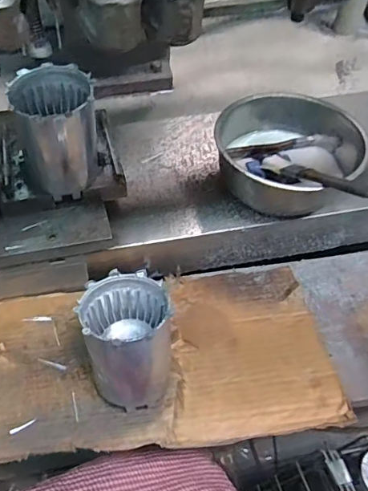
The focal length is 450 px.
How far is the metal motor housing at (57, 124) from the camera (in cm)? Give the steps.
Edges: (42, 64), (79, 197)
Actual size: about 16.1 cm
Size in pixels = sqrt((79 - 42)^2 + (197 - 64)^2) = 138 px
Depth = focal length * actual size / size in pixels = 450 * 16.1 / 138 = 52.5 cm
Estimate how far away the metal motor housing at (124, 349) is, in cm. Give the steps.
Edges: (125, 273), (126, 411)
Actual size: about 15.0 cm
Size in pixels = sqrt((126 - 125)^2 + (411 - 273)^2) = 138 px
Depth = focal length * actual size / size in pixels = 450 * 15.0 / 138 = 48.9 cm
